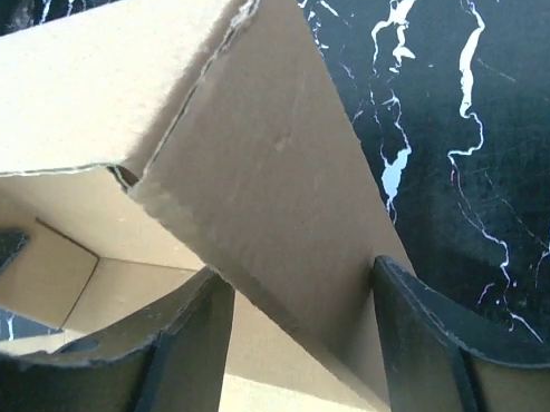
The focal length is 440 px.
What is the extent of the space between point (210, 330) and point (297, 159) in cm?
5.0

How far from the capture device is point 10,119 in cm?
10.1

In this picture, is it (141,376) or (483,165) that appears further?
(483,165)

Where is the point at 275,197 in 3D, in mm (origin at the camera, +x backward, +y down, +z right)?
(-95, -2, 0)

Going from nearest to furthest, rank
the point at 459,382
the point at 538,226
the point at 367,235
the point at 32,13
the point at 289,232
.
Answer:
the point at 459,382 → the point at 289,232 → the point at 367,235 → the point at 538,226 → the point at 32,13

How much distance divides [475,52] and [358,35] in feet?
0.231

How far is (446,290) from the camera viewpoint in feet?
0.697

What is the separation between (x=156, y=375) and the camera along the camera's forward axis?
0.249 ft

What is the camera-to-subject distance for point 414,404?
0.306 ft

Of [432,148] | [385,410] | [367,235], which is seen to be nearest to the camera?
[367,235]

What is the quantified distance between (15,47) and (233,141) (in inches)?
3.57

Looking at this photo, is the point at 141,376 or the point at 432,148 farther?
the point at 432,148

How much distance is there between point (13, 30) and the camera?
46.8 cm

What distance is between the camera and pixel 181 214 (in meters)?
0.075

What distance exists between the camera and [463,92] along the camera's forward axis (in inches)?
8.71

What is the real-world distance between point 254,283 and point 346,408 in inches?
6.41

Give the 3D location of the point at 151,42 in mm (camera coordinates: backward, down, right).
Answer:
(-90, -33, -25)

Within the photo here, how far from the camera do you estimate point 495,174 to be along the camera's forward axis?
0.207 m

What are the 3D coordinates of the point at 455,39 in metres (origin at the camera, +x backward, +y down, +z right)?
(-0.227, -0.090, 0.097)

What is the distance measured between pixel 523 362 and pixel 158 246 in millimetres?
240

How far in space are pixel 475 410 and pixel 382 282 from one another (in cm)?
7.3

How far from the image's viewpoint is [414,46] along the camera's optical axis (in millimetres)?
239

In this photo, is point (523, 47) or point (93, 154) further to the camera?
point (523, 47)
